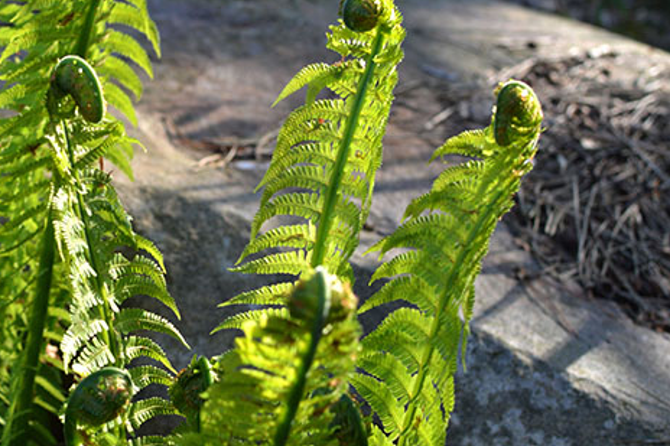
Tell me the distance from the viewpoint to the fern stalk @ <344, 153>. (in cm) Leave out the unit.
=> 72.7
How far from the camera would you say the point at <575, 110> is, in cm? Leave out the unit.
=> 116.5
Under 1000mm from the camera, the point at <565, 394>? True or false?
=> True
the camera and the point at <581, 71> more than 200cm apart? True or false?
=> False
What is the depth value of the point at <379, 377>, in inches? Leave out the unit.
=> 29.4
